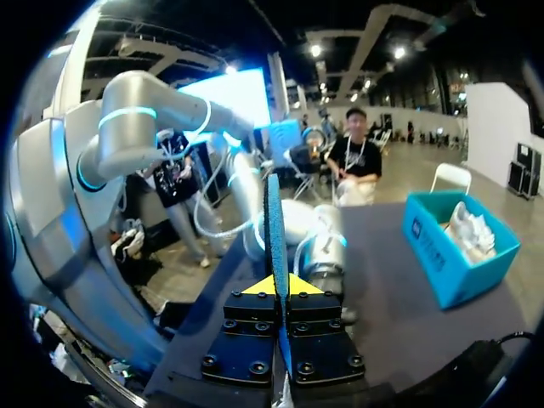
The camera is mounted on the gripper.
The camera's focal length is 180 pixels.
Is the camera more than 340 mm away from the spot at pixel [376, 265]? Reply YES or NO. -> YES
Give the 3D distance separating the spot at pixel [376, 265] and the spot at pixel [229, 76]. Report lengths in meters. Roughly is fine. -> 1.87 m
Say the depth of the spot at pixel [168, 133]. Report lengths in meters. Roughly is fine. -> 1.21 m
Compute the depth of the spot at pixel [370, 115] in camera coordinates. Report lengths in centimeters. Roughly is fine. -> 559 cm
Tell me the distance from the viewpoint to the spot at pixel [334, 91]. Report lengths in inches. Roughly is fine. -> 217 in
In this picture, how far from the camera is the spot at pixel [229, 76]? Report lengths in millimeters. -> 1336 mm
